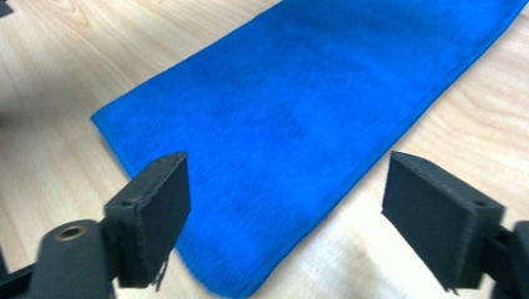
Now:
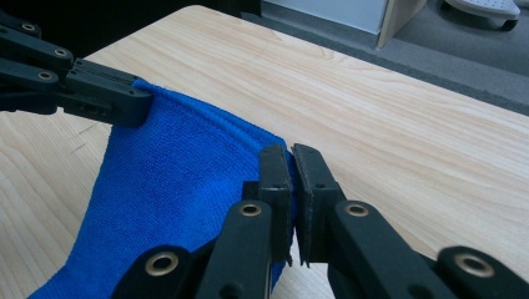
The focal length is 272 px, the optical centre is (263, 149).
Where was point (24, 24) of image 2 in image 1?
moved
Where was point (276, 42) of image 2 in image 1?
out of view
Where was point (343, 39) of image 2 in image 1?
out of view
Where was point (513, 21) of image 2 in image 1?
out of view
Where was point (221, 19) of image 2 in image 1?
out of view
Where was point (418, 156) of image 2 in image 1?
out of view
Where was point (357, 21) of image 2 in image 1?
out of view
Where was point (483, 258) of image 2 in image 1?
on the gripper
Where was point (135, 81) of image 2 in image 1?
moved
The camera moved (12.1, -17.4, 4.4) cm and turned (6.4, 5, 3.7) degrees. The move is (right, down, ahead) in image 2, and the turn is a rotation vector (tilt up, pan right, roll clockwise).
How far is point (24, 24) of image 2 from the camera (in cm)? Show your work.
In image 1: it moved, so can't triangulate
Estimated depth: about 14.4 cm
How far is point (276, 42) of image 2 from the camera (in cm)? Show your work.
In image 1: out of view, so can't triangulate
Estimated depth: about 38.3 cm
